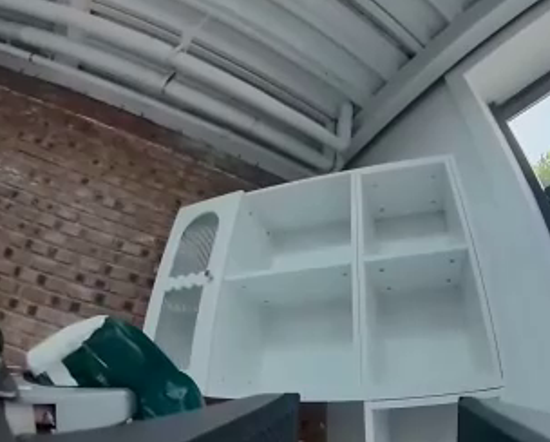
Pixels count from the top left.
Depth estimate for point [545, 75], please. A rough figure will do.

86 cm.

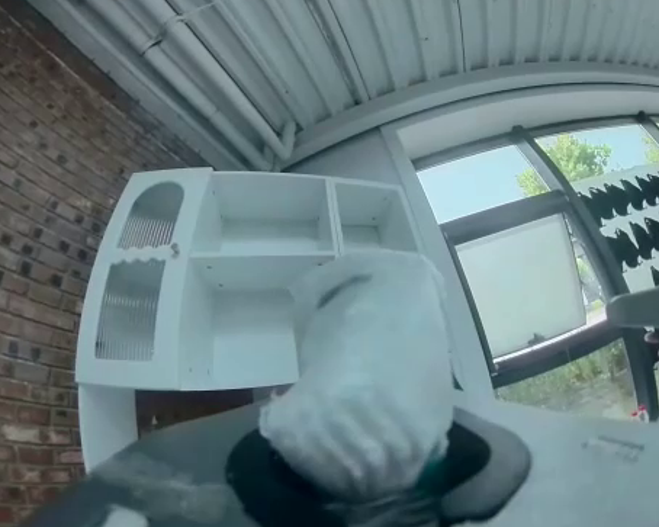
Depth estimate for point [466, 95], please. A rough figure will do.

108 cm.

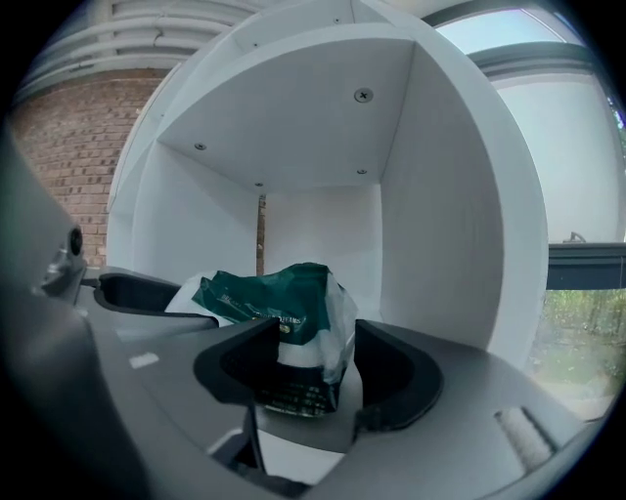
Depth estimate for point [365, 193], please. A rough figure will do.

25 cm.

